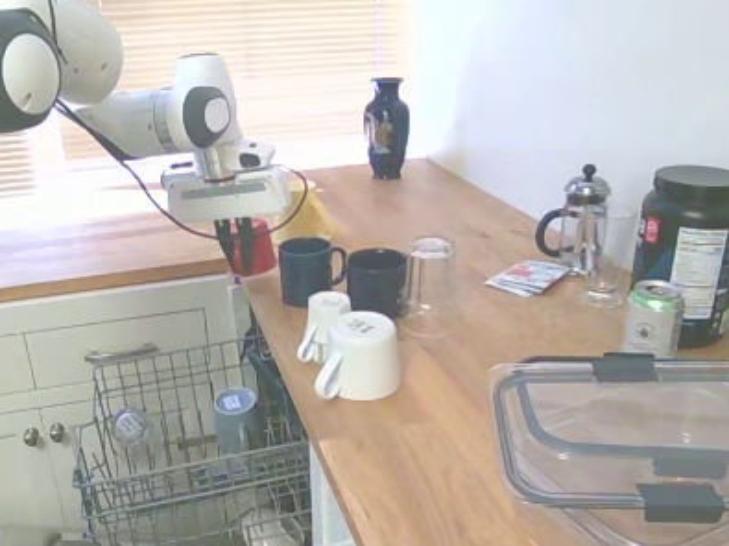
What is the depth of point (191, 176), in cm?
114.2
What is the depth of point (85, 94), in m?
0.811
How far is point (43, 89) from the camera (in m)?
0.640
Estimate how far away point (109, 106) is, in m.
1.003
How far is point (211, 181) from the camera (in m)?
1.121
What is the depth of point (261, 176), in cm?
110.5
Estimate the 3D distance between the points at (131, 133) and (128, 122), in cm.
1.6
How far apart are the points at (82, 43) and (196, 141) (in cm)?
26.6
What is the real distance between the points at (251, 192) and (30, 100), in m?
0.524
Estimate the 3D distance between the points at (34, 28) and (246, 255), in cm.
59.8
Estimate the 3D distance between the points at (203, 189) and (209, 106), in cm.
17.5
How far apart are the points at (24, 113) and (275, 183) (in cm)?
51.8
